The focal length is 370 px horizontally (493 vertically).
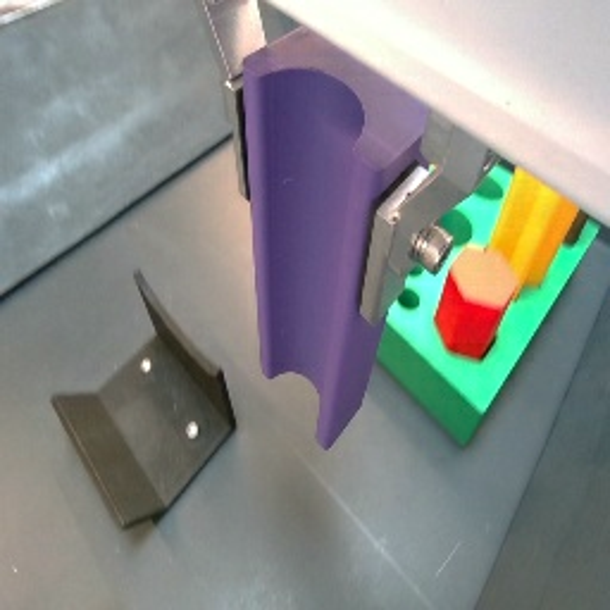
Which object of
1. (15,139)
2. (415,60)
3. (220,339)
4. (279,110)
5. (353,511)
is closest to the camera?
(415,60)

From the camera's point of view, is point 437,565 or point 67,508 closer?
point 437,565

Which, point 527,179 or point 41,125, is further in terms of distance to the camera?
point 41,125

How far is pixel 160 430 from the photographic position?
334 mm

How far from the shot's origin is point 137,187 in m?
0.497

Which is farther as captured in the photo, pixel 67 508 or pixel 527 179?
pixel 67 508

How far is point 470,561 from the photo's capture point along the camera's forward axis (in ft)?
0.921

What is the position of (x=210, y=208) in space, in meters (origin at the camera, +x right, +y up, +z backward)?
(-0.116, 0.096, -0.493)

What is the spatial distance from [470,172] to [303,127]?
0.207 feet

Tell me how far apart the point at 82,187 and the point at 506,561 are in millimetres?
532

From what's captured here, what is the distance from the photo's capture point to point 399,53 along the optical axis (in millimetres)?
73

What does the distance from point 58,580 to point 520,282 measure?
1.379ft

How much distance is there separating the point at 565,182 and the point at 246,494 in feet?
0.974

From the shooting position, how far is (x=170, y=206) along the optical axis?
1.637ft

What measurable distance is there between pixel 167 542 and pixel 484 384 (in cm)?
27.1

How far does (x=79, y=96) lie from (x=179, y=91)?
130mm

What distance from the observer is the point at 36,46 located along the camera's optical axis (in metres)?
0.457

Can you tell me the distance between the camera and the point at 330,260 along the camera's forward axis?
6.17 inches

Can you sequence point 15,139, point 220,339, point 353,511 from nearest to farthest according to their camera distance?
1. point 353,511
2. point 220,339
3. point 15,139

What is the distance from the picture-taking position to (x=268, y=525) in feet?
0.980

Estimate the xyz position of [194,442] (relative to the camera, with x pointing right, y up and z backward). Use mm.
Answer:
(-92, -91, -328)

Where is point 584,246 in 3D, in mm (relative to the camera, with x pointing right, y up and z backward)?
(286, 44, -367)

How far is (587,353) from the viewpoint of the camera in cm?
35.5
